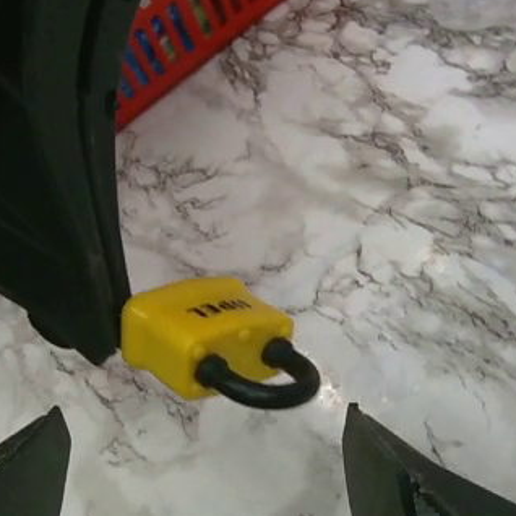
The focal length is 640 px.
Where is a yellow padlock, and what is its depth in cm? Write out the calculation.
Position in the image: (202, 335)
Endpoints: (122, 343), (289, 343)
Apparent span = 289 − 122 = 167 px
Physical span ≈ 5.4 cm
Depth = focal length × physical span ÷ apparent span = 640 × 5.4 ÷ 167 = 20.7 cm
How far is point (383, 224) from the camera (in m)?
0.354
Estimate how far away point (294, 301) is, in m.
0.353
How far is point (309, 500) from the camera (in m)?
0.295
